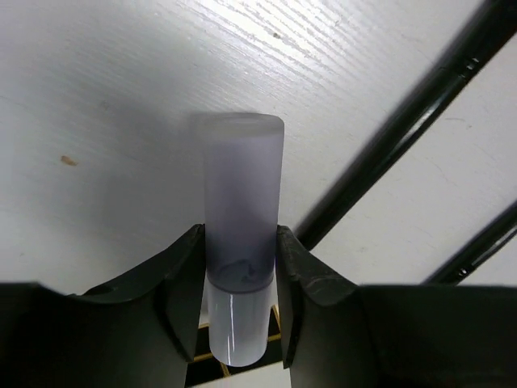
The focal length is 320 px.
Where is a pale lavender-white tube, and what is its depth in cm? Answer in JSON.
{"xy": [243, 141], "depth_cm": 11.4}
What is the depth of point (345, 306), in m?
0.04
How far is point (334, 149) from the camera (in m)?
0.15
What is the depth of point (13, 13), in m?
0.11
